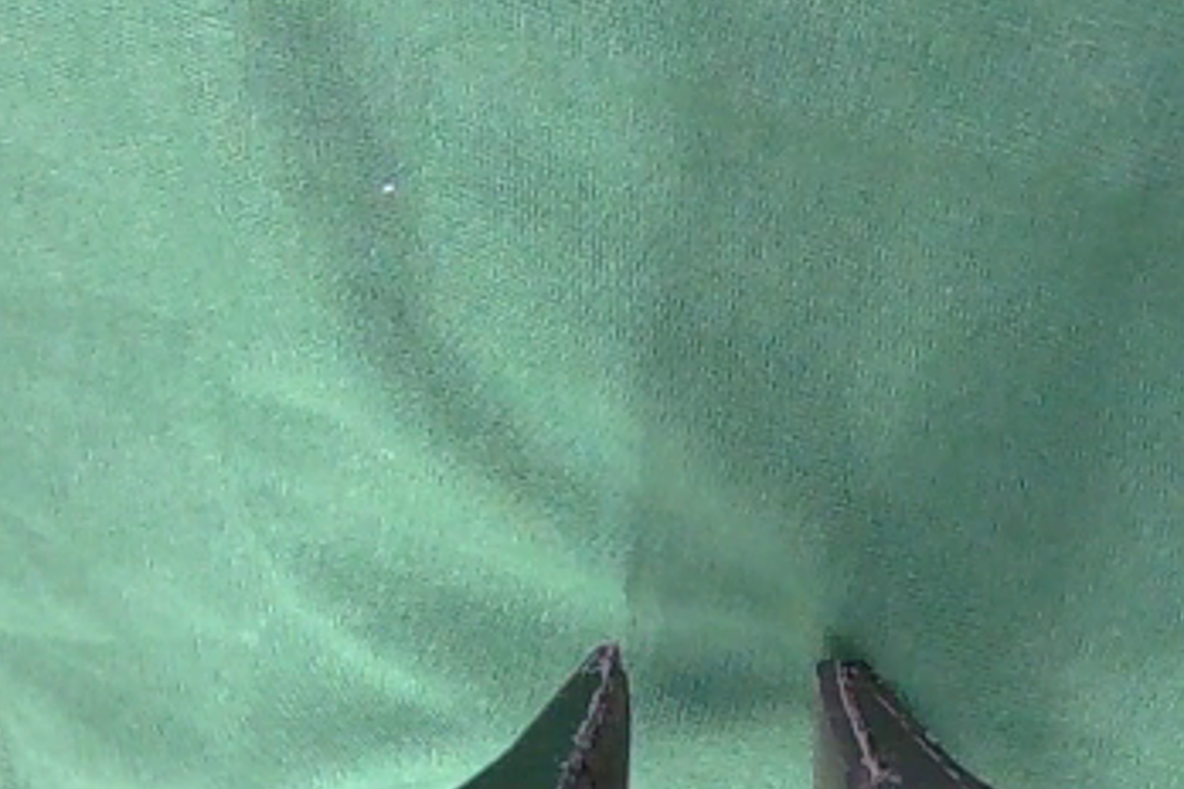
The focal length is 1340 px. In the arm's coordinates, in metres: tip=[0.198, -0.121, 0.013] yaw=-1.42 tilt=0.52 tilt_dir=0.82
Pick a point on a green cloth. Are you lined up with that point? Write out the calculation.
Green cloth: at (1148, 219)
Going straight down, the gripper lands at: (742, 671)
Error right in the picture: about 0.038 m
Error up in the picture: about 0.056 m
Picture right, in the arm's axes = (cos(yaw), sin(yaw)) = (cos(-1.42), sin(-1.42)) = (0.150, -0.989)
Picture up, in the arm's axes = (-sin(yaw), cos(yaw)) = (0.989, 0.150)
Move = error right * picture right + error up * picture up = 0.038 * (0.150, -0.989) + 0.056 * (0.989, 0.150) = (0.061, -0.029) m
New position = tip + move = (0.198, -0.121) + (0.061, -0.029) = (0.259, -0.150) m
Length of the move = sqrt(0.061^2 + (-0.029)^2) = 0.068 m
Lined up (within 0.02 m)? 0.068 >= 0.02, so no
